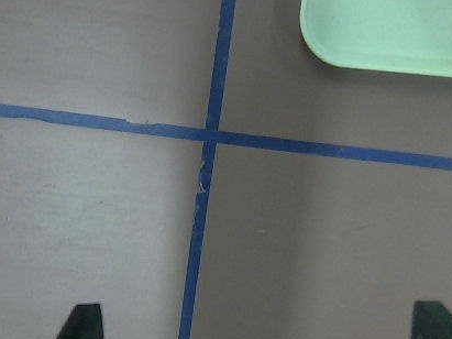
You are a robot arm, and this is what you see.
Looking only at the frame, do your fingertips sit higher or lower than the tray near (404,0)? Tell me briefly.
In the frame, the fingertips appear lower than the tray near (404,0).
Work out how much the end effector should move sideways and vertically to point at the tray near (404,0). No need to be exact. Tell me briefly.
Roughly 4 inches right and 5 inches up.
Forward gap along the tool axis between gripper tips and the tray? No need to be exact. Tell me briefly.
About 9 inches.
